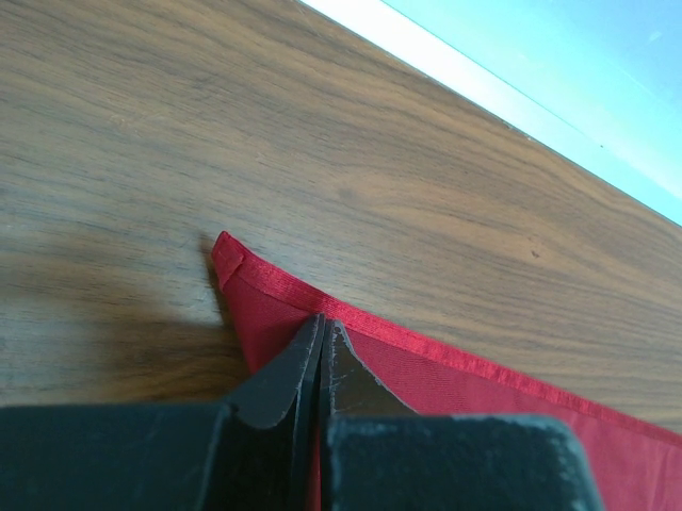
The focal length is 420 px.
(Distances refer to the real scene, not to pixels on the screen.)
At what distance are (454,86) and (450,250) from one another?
0.251 feet

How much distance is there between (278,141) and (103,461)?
0.13 m

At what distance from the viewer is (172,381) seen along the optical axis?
129 mm

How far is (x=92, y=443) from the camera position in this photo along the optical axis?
3.2 centimetres

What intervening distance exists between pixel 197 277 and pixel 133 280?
0.061ft

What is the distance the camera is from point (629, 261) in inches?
10.29

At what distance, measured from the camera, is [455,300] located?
0.616 ft

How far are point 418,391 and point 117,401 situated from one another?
0.361 ft

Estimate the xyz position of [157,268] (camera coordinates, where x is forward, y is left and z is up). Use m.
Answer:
(0.128, 0.059, -0.003)

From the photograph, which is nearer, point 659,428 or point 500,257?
point 500,257

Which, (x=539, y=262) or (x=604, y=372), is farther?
(x=604, y=372)

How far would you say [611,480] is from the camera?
240 millimetres

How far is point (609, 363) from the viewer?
0.25 m

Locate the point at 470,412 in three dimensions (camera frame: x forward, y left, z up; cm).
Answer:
(18.6, -5.5, -6.9)

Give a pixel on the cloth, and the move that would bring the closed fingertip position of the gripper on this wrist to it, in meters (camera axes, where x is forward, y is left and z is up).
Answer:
[448, 373], offset (0.032, -0.052, -0.025)

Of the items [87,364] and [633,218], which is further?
[633,218]

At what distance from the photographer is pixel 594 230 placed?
0.797ft

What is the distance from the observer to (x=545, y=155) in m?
0.22
